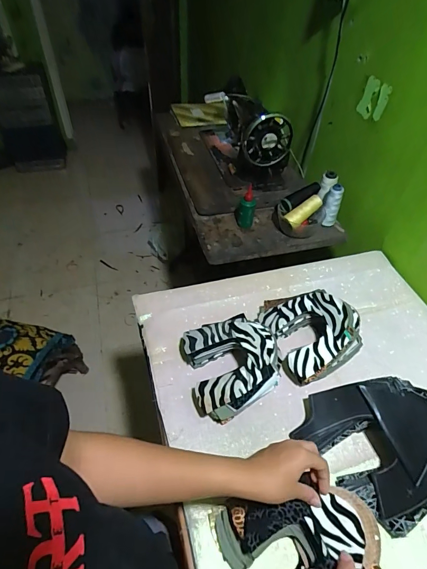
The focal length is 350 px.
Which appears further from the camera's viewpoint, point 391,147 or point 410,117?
point 391,147

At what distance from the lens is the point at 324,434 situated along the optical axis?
551mm

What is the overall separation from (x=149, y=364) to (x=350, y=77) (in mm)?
821

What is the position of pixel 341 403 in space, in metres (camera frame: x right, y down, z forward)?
(0.203, 0.190, 0.557)

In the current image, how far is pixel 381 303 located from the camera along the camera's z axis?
767 millimetres

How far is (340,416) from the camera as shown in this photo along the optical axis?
1.805 ft

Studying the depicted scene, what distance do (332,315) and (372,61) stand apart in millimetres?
582

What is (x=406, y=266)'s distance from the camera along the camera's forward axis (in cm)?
83.7

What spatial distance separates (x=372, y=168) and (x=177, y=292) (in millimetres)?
593

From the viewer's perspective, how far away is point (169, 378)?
2.052ft

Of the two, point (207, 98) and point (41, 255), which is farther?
point (41, 255)

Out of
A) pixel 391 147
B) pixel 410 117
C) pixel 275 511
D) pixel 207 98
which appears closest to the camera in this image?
pixel 275 511

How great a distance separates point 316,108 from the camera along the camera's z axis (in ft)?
3.37

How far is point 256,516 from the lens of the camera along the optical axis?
0.45 metres

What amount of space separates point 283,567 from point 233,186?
2.807ft

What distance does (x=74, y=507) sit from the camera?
20.0 centimetres

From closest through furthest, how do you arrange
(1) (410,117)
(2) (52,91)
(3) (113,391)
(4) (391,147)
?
(1) (410,117), (4) (391,147), (3) (113,391), (2) (52,91)

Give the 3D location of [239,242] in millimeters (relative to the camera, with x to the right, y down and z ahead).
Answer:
(66, -107, 889)

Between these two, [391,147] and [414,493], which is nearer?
[414,493]

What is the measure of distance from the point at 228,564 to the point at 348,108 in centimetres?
100.2

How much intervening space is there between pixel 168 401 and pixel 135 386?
0.95 meters

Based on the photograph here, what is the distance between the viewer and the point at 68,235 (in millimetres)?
1912

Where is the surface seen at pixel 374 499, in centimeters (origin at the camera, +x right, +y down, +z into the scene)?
(22.6, 30.2, 49.1)
